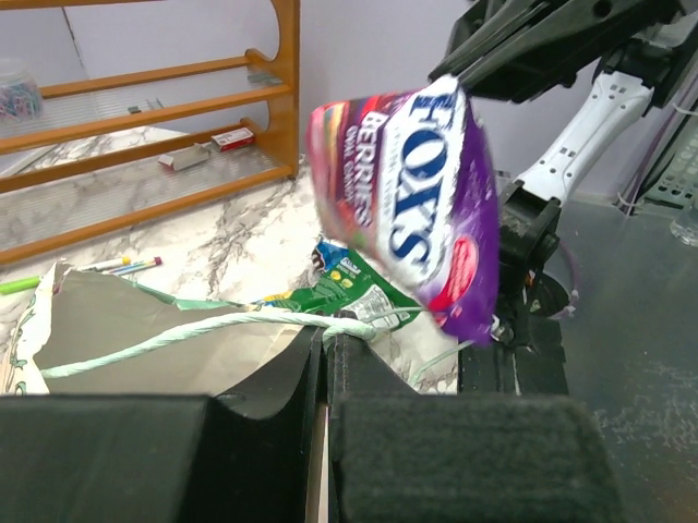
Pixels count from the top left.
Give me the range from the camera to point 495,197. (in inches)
7.1 in
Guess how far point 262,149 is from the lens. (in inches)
30.7 in
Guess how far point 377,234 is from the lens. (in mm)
194 mm
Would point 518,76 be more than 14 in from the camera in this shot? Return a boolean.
false
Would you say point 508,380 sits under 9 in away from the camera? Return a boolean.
false
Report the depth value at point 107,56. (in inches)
31.2 in
